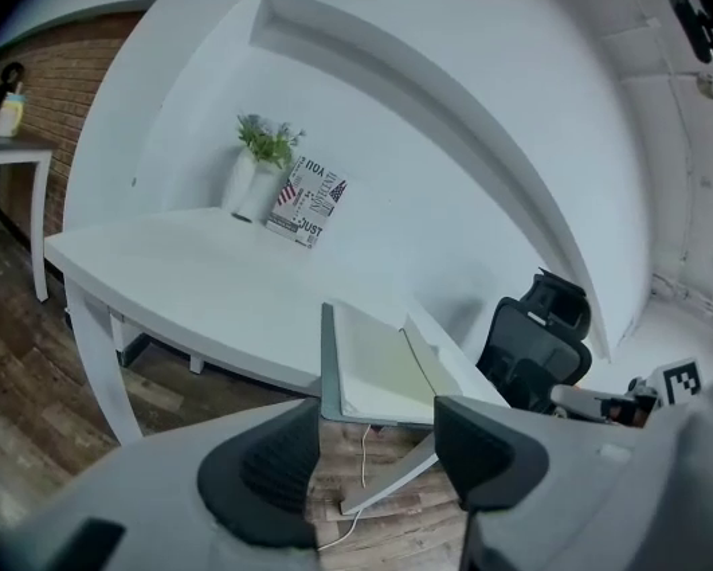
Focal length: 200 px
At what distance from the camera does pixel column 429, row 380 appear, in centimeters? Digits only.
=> 26.3
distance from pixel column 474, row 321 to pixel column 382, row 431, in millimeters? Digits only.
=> 823
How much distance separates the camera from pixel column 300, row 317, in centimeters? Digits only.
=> 27.3
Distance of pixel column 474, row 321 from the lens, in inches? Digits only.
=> 38.4
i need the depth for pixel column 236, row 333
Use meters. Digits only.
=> 0.185
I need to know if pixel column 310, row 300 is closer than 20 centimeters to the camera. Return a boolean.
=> false
